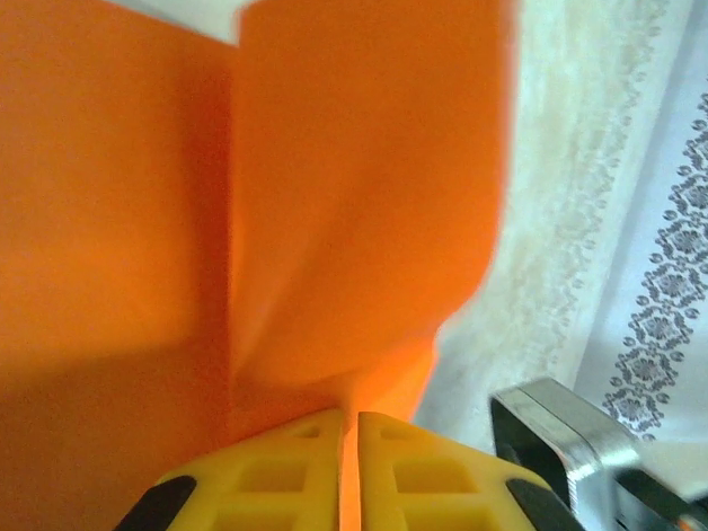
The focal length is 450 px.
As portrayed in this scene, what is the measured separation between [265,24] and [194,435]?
0.231 ft

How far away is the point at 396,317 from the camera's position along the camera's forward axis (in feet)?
0.326

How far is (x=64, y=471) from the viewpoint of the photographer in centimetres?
6.1

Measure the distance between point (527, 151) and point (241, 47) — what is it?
0.475 feet

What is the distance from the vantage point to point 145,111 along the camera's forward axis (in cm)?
5.8

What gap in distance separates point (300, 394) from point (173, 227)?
0.041m

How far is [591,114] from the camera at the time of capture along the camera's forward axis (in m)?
0.260

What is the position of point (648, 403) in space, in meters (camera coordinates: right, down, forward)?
(0.401, 0.187, 0.600)

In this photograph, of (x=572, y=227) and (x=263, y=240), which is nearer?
(x=263, y=240)

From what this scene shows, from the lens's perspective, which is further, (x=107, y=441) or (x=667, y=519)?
(x=667, y=519)

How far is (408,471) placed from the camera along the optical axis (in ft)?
0.235

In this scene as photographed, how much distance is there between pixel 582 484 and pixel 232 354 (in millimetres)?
101

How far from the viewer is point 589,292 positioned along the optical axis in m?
0.458

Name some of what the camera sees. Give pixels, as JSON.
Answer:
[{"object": "paper", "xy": [355, 200]}]

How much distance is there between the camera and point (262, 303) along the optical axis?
0.260ft

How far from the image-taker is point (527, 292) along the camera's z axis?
245 millimetres

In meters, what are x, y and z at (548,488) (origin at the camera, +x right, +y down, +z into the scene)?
(0.027, 0.031, 0.062)

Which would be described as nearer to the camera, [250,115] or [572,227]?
[250,115]
